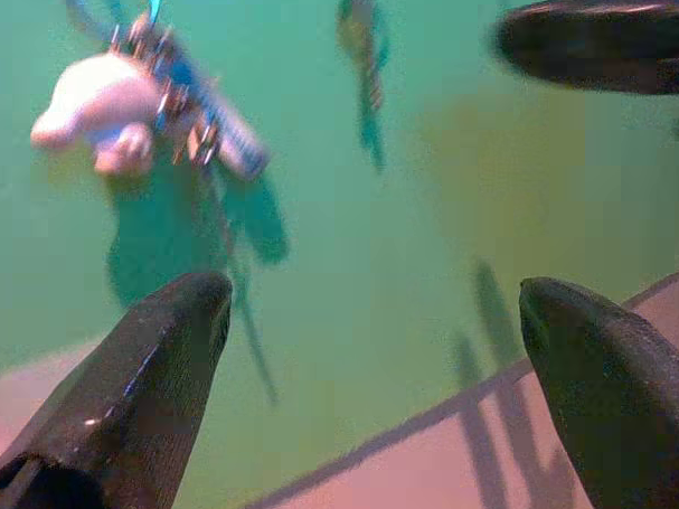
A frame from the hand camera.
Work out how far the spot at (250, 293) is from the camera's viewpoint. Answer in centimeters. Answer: Maybe 18.3 centimeters.
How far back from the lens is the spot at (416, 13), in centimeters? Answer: It's roughly 20.0 centimeters from the lens.
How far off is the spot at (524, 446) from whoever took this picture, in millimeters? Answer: About 325 millimeters from the camera.
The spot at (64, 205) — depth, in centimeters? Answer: 14.1 centimeters from the camera.
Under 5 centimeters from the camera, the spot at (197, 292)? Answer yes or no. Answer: No
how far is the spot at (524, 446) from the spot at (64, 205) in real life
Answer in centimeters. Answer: Roughly 32.4 centimeters.
